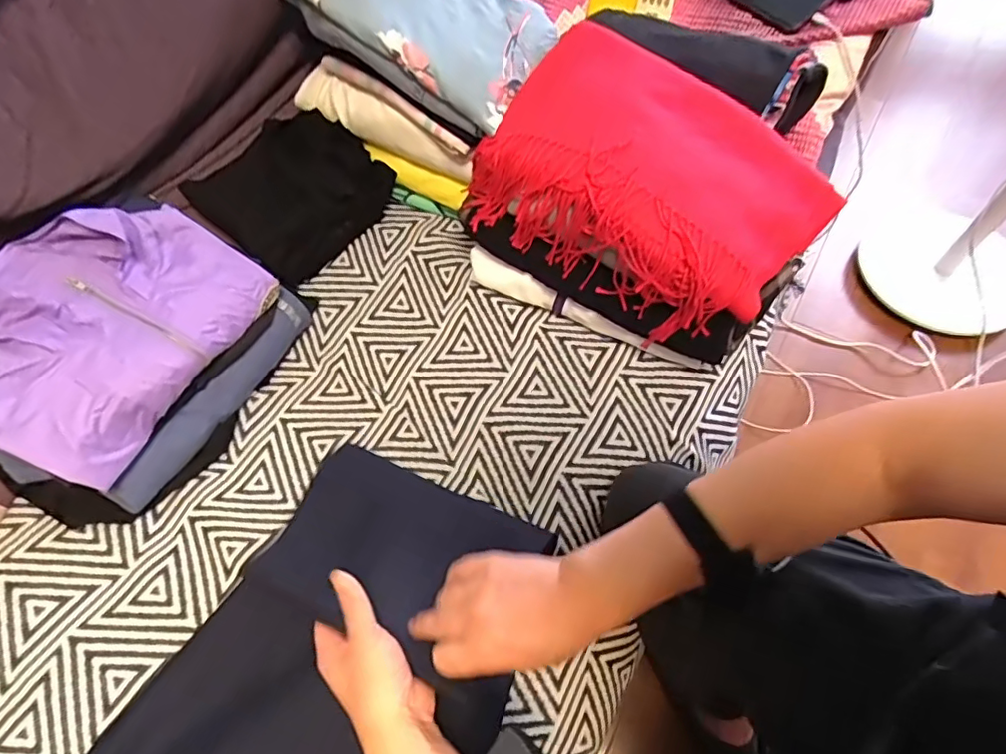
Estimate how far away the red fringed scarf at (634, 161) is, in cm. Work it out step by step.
Opposite edges: (509, 104), (780, 272)
Real size ≈ 34.2 cm
Size in the image = √((780 − 509)² + (272 − 104)²) = 319 px
Focal length ≈ 560 px
Depth = focal length × real size ÷ size in the image = 560 × 34.2 ÷ 319 = 60.0 cm
